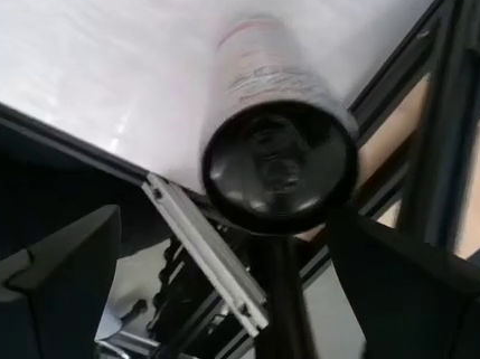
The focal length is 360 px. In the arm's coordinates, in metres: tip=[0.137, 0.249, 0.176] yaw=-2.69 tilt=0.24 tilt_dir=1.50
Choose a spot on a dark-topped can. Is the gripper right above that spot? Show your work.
Dark-topped can: pixel (279, 163)
Spot straight below the gripper: (232, 186)
Error right in the image: about 0.015 m
Error up in the image: about 0.008 m
Image right, in the arm's axes = (cos(yaw), sin(yaw)) = (cos(-2.69), sin(-2.69)) = (-0.900, -0.436)
Image up, in the arm's axes = (-sin(yaw), cos(yaw)) = (0.436, -0.900)
Move = error right * image right + error up * image up = 0.015 * (-0.900, -0.436) + 0.008 * (0.436, -0.900) = (-0.010, -0.014) m
New position = tip + move = (0.137, 0.249) + (-0.010, -0.014) = (0.127, 0.235) m
Length of the move = sqrt((-0.010)^2 + (-0.014)^2) = 0.017 m
Lined up (within 0.02 m)? 0.017 < 0.02, so yes
